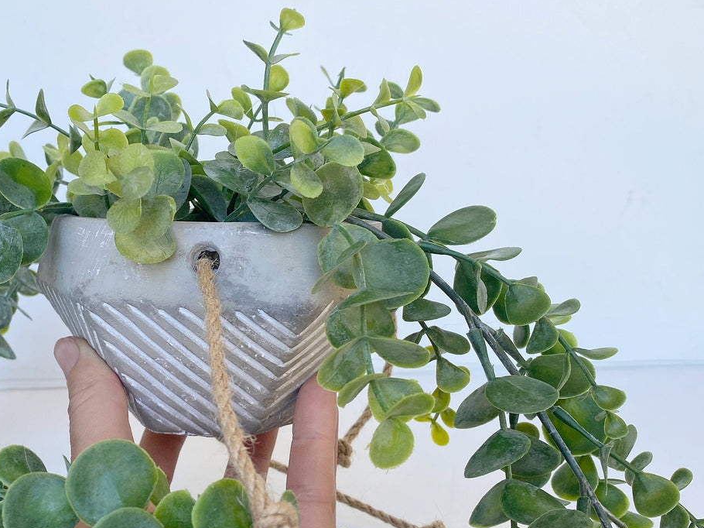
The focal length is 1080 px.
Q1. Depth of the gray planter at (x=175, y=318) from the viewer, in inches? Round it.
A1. 16

